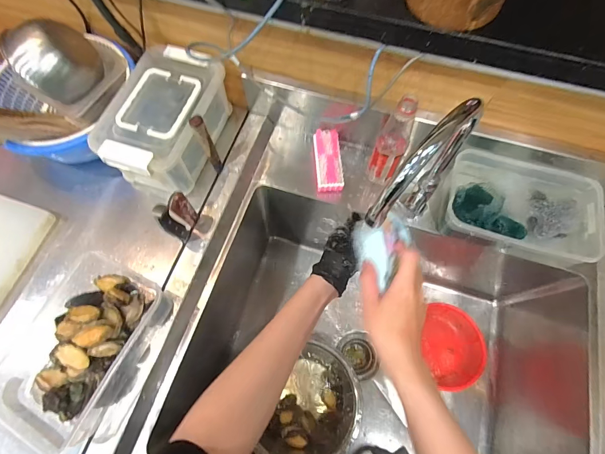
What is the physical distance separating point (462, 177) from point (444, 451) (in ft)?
1.590

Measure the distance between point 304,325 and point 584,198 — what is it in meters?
0.585

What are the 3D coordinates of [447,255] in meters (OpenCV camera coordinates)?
(0.428, 0.086, 0.968)

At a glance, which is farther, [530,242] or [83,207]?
[83,207]

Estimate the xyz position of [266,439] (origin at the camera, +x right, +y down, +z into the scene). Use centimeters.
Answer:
(-8.0, 47.7, 73.3)

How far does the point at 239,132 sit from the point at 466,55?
0.453m

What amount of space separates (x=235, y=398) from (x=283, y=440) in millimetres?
490

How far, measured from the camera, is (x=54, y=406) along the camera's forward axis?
0.508 meters

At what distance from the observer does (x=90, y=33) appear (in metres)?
0.666

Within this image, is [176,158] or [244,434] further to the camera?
[176,158]

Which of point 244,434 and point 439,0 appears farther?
point 439,0

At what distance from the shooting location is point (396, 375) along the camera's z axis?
0.351m

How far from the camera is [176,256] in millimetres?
612

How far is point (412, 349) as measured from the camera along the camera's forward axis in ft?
1.198

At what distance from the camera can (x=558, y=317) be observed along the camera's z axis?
66.2cm

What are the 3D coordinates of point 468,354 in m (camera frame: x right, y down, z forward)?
(0.403, 0.309, 0.793)

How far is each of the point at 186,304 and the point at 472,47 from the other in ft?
1.944

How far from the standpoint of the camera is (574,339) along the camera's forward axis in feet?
2.000

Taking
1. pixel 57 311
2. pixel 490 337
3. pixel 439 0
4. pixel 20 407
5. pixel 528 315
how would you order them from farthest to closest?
pixel 490 337
pixel 528 315
pixel 57 311
pixel 20 407
pixel 439 0

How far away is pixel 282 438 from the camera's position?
74.2 centimetres

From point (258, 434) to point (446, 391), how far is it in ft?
2.021

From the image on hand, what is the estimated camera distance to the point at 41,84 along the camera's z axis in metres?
0.572

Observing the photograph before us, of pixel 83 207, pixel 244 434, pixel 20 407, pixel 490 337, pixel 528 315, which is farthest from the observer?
pixel 490 337
